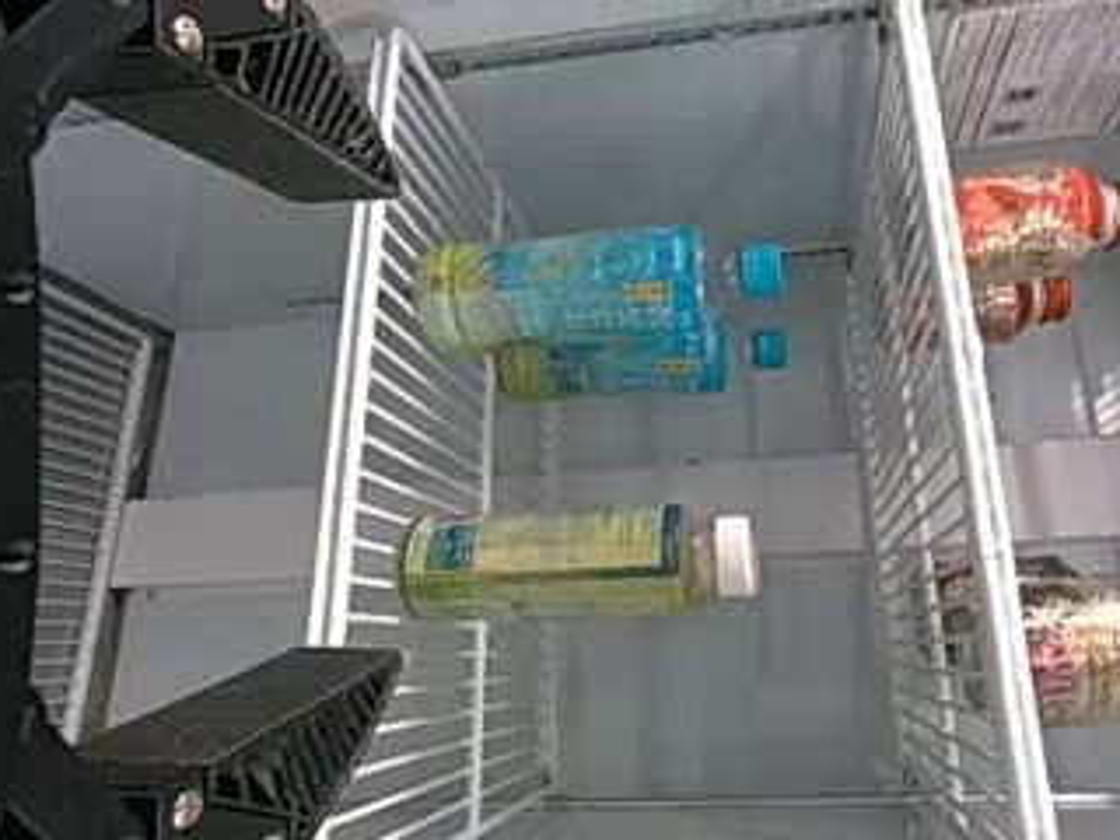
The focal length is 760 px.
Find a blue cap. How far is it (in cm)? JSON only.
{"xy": [761, 253], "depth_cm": 42.6}
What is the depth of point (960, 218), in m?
0.415
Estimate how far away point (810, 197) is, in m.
0.622
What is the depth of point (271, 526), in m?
0.719
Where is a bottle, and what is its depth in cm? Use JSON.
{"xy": [621, 561], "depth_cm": 38.5}
